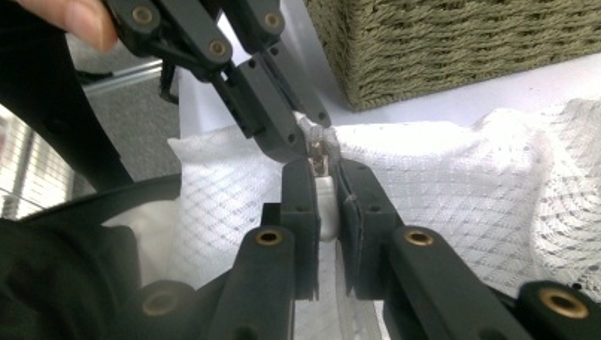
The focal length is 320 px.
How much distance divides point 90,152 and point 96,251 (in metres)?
0.15

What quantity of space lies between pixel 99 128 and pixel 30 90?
0.263ft

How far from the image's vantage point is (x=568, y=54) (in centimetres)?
22.0

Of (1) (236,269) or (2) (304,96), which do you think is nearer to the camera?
(1) (236,269)

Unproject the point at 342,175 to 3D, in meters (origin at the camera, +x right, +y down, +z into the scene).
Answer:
(0.012, 0.001, 0.095)

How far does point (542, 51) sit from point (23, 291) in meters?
0.39

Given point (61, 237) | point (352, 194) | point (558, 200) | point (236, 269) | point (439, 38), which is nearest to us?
point (236, 269)

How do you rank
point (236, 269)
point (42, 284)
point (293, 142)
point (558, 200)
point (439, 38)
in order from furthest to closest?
point (42, 284)
point (439, 38)
point (558, 200)
point (293, 142)
point (236, 269)

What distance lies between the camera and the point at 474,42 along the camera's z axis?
0.633 ft

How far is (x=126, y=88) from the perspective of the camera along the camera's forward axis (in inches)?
48.00

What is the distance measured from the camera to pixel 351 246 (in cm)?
8.0

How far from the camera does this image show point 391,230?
0.246 ft

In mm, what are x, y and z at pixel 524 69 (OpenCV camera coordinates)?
(153, -69, 222)

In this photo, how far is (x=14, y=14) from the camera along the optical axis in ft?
0.77

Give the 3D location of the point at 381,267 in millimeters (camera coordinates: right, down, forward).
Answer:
(19, 23, 76)

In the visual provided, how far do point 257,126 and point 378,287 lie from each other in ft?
0.22

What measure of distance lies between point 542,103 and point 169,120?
3.636 ft

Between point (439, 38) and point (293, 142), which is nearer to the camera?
point (293, 142)

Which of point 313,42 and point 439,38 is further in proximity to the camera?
point 313,42

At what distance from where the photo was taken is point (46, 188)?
37.21 inches

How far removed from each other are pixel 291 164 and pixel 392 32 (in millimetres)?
114

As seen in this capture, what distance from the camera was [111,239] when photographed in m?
0.30

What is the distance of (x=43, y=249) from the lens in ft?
0.83
